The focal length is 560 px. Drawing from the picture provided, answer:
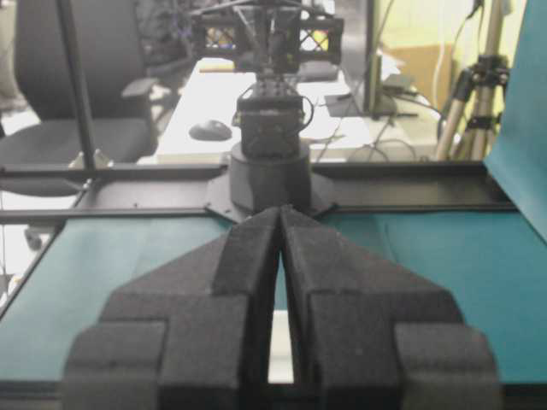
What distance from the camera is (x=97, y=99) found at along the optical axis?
5.685 ft

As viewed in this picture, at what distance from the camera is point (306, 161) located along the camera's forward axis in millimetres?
778

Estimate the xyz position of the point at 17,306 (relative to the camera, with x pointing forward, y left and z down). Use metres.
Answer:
(0.628, 0.290, 0.099)

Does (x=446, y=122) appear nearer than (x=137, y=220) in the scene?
No

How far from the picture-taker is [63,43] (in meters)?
0.822

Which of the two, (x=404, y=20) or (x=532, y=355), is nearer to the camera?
(x=532, y=355)

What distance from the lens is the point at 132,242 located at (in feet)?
2.418

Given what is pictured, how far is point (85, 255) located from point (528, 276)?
548 mm

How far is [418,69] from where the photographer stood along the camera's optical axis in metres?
2.660

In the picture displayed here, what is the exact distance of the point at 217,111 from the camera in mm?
1339

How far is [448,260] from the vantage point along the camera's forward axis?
2.328 ft

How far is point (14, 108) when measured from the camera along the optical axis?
2986 millimetres

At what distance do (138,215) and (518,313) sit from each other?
0.505 meters

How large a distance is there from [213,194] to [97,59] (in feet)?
3.444

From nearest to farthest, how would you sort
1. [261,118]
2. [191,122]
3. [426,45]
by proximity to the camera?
[261,118], [191,122], [426,45]

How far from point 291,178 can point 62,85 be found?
1.213 meters

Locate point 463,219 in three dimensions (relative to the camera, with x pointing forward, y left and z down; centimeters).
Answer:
(79.9, -26.6, 0.2)

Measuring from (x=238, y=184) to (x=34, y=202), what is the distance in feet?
2.189

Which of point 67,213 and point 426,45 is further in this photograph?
point 426,45

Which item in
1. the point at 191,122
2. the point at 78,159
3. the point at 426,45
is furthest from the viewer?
the point at 426,45

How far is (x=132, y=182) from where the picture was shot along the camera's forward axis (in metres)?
0.902

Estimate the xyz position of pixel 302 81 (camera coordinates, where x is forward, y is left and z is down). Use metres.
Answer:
(1.531, -0.073, -0.372)

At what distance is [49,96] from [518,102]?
1.393 metres
